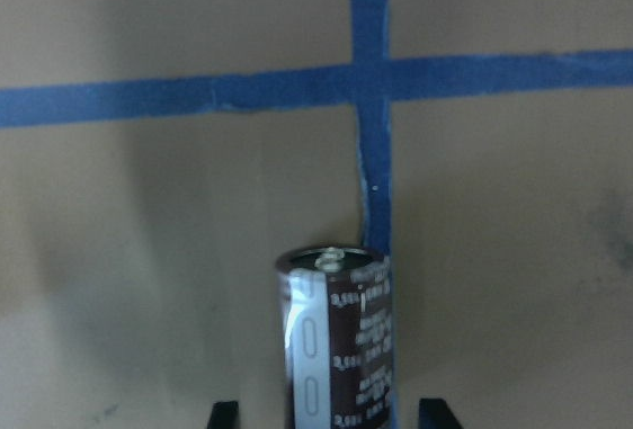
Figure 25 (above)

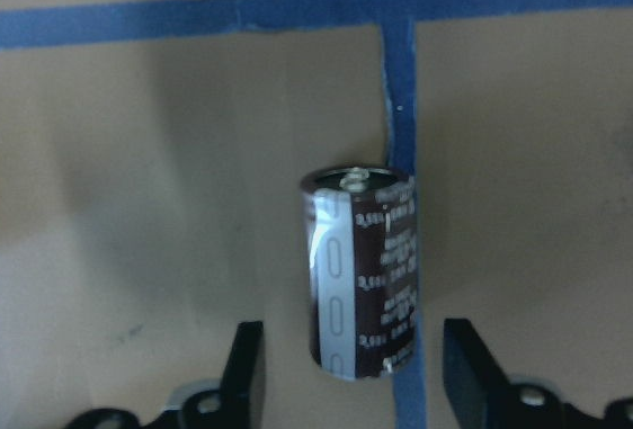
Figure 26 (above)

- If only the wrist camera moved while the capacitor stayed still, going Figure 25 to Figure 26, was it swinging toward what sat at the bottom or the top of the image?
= the bottom
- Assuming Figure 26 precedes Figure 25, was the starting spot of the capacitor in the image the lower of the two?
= no
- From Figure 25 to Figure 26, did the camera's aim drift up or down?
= down
